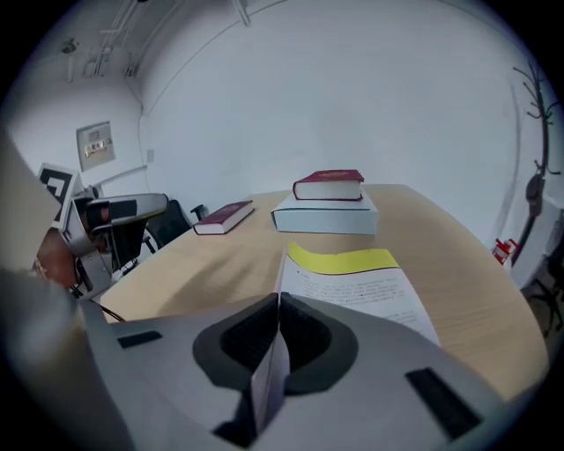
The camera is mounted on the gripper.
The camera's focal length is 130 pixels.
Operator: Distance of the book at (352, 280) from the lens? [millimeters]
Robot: 166 mm.
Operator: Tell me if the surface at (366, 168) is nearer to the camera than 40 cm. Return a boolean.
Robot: False
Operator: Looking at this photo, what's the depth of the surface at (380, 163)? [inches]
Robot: 22 in.
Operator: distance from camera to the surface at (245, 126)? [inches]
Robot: 28 in.
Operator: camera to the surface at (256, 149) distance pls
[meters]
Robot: 0.77 m.
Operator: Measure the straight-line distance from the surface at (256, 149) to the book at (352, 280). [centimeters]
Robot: 88 cm.
